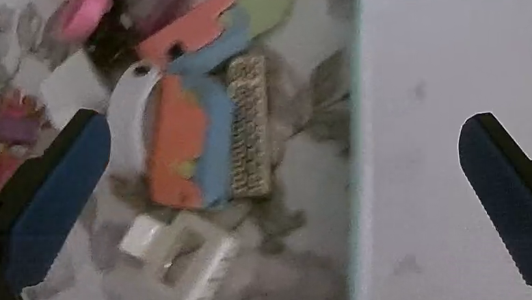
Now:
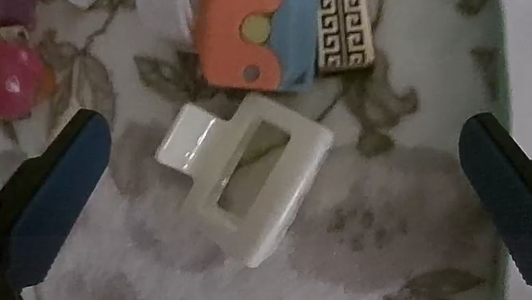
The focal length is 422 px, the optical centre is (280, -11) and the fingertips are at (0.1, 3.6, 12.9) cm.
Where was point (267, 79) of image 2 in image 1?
[192, 202]
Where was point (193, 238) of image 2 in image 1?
out of view
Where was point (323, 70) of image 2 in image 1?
[235, 196]
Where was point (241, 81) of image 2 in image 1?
[176, 201]
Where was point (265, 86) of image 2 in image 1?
[191, 206]
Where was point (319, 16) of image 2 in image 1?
[231, 161]
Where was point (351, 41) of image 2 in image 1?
[253, 178]
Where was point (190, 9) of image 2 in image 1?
[144, 151]
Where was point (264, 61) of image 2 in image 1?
[190, 190]
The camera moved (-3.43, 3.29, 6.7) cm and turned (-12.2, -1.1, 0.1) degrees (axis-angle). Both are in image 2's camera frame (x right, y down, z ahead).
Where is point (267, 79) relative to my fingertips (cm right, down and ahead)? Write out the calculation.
Same point in image 1: (192, 202)
Lens distortion: too large to triangulate
Depth ~ 13.4 cm
Right of the camera = (x - centre x) * depth / focal length = (267 - 280) * 13.4 / 422 = -0.4 cm
Down from the camera = (y - centre y) * depth / focal length = (79 - (-11)) * 13.4 / 422 = 2.9 cm
From the fingertips = (right, down, depth) - fingertips = (-0.4, 2.9, 13.4) - (0.1, 3.6, 12.9) = (-0.5, -0.7, 0.5) cm
Between the fingers? maybe
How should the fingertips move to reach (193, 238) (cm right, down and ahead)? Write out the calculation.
Same point in image 1: out of view, so can't triangulate
Depth ~ 13.9 cm
Right of the camera ~ -3.3 cm
Down from the camera ~ 9.5 cm
From the fingertips = (right, down, depth) - fingertips = (-3.3, 9.5, 13.9) - (0.1, 3.6, 12.9) = (-3.4, 5.9, 1.0) cm
Between the fingers? no
